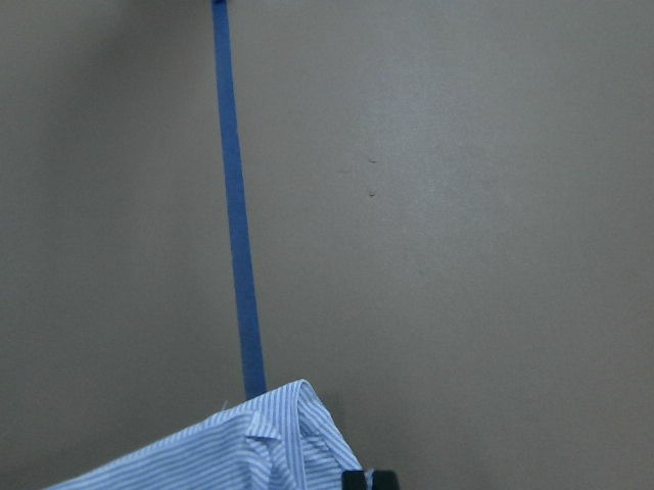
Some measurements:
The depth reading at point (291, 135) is 10.7 inches.
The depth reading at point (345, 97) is 11.1 inches.
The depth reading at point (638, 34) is 11.6 inches.
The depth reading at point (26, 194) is 10.3 inches.
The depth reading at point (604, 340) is 8.8 inches.
